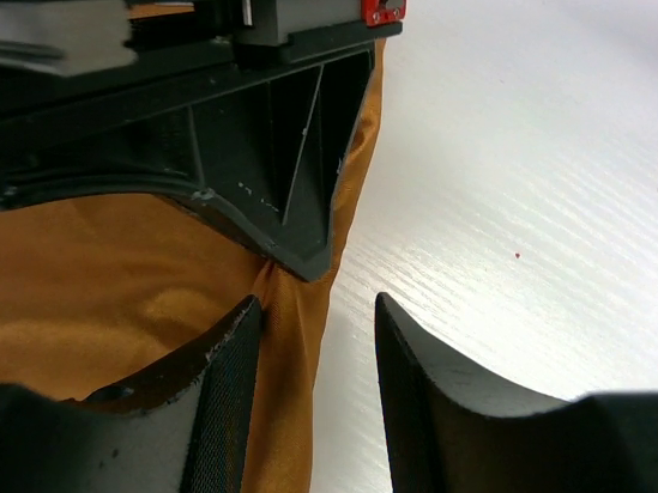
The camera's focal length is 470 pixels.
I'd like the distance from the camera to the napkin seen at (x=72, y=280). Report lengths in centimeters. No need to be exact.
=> 18 centimeters
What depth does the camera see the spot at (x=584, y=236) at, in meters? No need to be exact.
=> 0.20 meters
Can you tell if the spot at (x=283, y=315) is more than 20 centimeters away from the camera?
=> no
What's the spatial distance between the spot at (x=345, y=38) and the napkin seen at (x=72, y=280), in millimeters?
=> 144 millimeters
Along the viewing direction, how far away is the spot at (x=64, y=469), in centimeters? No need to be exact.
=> 4 centimeters
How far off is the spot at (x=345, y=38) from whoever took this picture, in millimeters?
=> 99 millimeters
